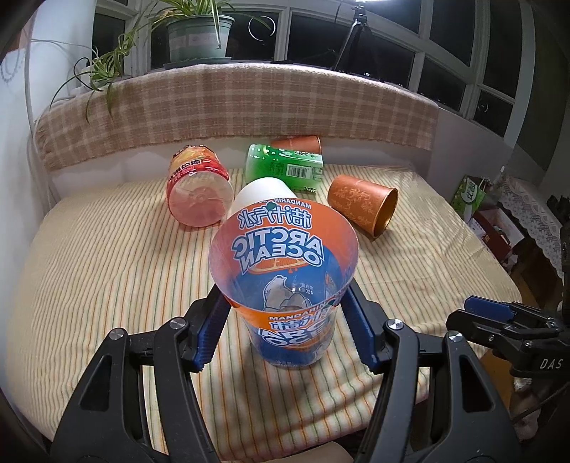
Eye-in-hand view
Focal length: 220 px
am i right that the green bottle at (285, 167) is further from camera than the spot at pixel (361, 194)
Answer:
Yes.
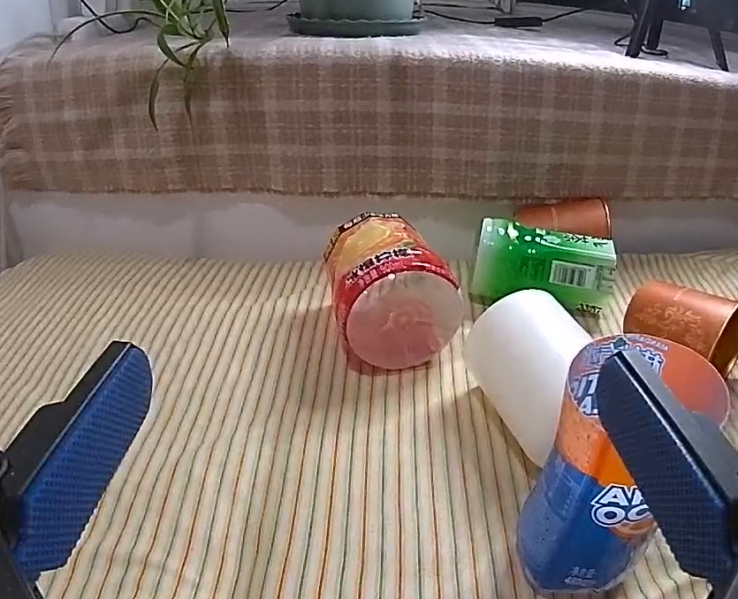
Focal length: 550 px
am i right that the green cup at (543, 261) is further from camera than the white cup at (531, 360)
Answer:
Yes.
